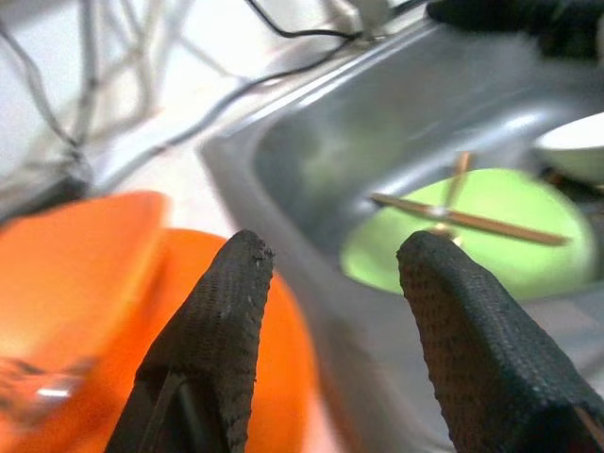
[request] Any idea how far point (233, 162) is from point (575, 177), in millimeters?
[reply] 362 millimeters
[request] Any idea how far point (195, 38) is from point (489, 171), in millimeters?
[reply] 387 millimeters
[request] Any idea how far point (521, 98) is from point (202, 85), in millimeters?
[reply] 424 millimeters
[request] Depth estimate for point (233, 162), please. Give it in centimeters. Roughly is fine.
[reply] 37 centimeters
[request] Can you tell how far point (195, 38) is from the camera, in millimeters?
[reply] 460 millimeters
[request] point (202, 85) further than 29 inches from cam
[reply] No
